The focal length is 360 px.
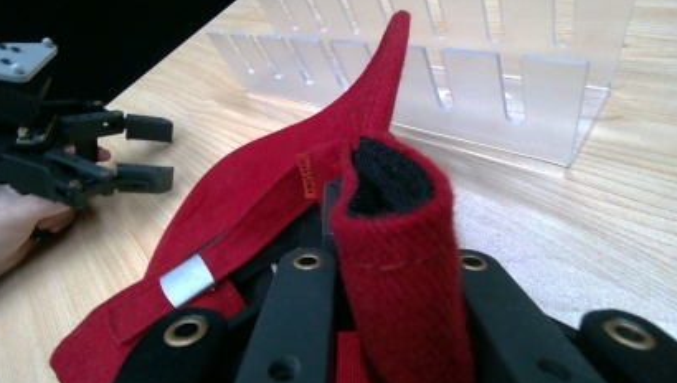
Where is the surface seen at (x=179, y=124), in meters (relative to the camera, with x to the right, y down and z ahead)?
(-0.165, -0.069, 0.372)

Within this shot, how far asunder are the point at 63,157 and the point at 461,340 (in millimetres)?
282

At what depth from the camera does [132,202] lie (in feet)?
1.042

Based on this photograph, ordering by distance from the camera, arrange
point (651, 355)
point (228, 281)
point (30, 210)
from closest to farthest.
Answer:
point (651, 355) → point (228, 281) → point (30, 210)

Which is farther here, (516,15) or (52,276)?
(52,276)

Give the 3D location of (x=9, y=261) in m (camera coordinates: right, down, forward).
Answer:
(-0.276, 0.059, 0.300)

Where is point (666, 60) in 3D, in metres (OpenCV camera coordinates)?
(0.190, -0.076, 0.207)

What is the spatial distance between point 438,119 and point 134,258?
24.2cm

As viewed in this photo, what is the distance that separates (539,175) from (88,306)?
1.019 ft

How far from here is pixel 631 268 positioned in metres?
0.152

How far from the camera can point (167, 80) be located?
451mm

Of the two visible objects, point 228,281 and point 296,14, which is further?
point 296,14

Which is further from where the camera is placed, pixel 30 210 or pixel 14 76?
pixel 30 210

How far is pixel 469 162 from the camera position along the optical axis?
8.39 inches

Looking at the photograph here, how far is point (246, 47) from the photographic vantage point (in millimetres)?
290

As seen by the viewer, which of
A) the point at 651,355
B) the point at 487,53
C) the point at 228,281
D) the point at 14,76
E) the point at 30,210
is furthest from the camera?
the point at 30,210

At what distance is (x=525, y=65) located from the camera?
0.507ft

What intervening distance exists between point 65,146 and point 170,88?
0.636 ft

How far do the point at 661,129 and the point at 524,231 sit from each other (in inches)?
3.55

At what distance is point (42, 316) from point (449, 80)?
1.090ft

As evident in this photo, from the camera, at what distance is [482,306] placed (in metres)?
0.064

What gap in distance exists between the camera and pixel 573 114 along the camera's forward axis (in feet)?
0.524

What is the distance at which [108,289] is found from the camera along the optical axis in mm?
262
